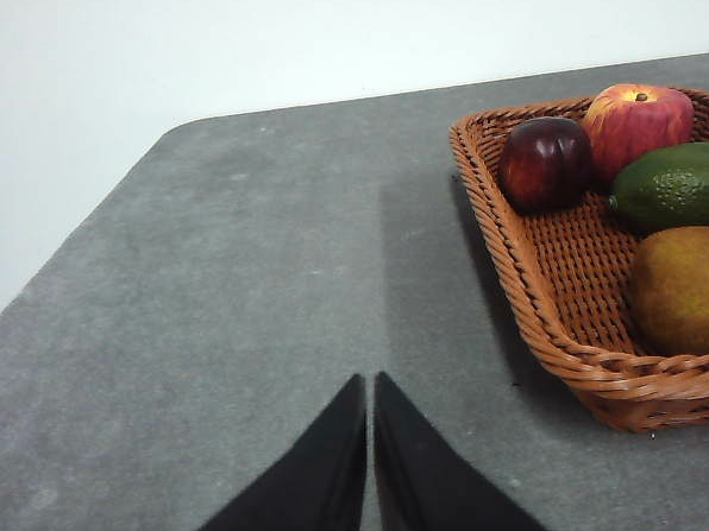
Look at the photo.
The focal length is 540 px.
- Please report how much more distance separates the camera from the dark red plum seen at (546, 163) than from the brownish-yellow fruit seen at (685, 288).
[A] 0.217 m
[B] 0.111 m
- B
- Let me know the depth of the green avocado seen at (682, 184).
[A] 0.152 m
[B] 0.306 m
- B
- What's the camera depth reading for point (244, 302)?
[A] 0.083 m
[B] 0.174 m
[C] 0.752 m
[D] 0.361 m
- D
